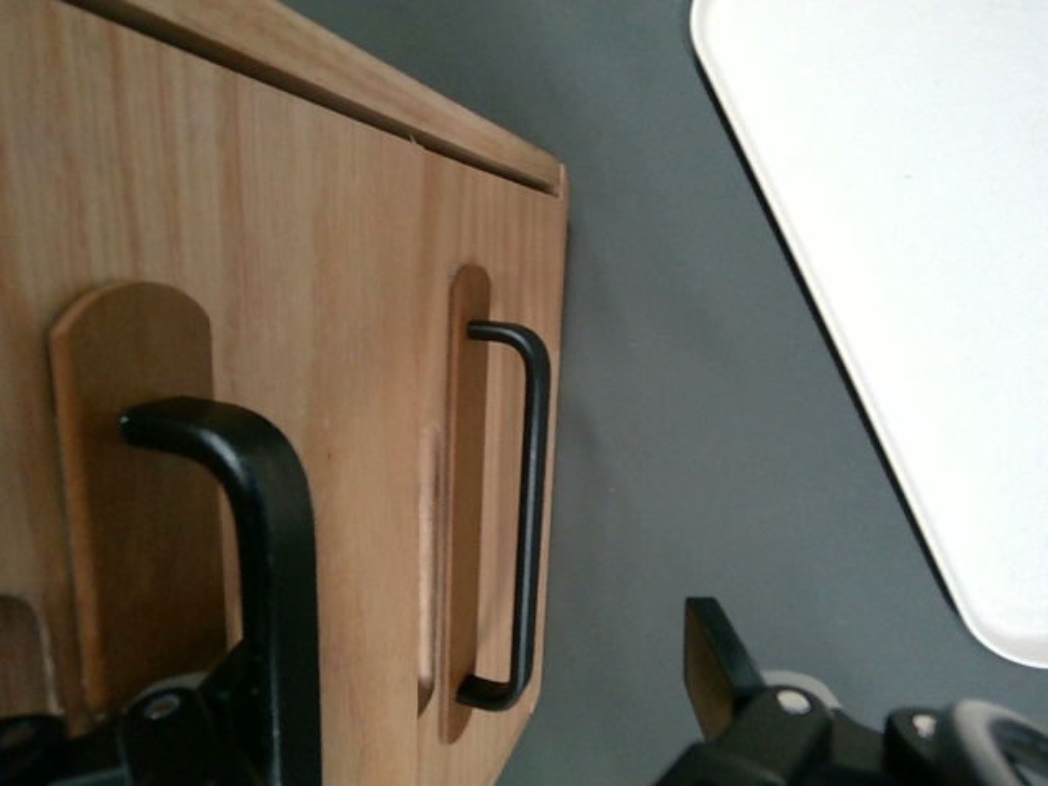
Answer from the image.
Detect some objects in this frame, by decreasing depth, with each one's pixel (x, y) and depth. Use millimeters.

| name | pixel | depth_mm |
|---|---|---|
| white tray | [898, 151] | 304 |
| wooden cabinet | [323, 208] | 169 |

